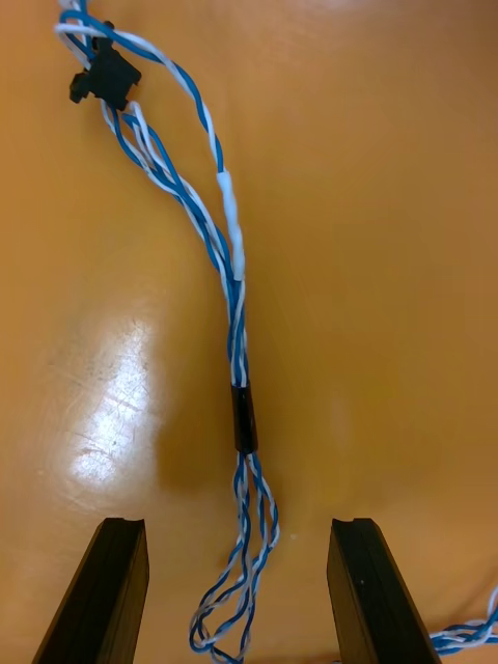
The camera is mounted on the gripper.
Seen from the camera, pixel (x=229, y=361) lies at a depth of 0.102 m.
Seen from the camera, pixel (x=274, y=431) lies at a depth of 0.109 m.
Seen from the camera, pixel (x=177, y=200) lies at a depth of 0.092 m.
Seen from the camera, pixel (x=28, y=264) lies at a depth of 0.100 m.
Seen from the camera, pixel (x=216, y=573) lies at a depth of 0.126 m.
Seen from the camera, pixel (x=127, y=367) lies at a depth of 0.107 m.
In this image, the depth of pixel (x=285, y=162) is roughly 0.089 m.
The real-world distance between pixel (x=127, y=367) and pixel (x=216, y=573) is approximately 0.072 m.
